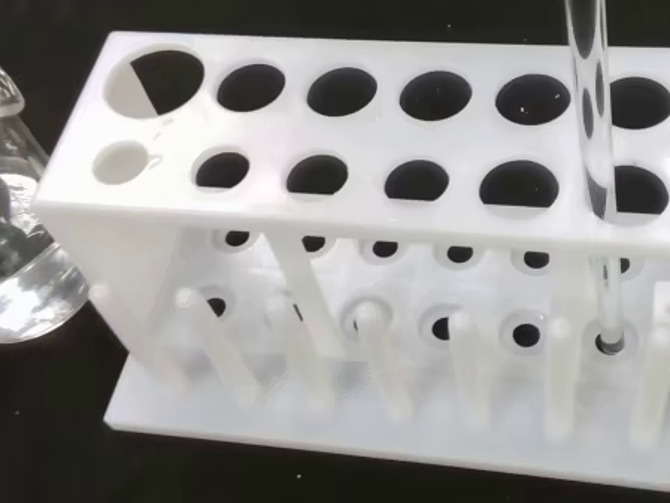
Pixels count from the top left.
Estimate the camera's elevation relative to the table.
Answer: 281 millimeters
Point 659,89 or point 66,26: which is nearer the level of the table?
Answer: point 66,26
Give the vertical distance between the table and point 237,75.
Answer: 86 millimeters
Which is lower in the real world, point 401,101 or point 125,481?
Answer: point 125,481
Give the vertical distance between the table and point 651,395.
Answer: 36 millimeters
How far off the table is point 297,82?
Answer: 89 millimeters
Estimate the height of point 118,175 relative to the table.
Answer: 84 millimeters
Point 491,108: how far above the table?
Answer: 90 millimeters
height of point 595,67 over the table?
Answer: 137 millimeters
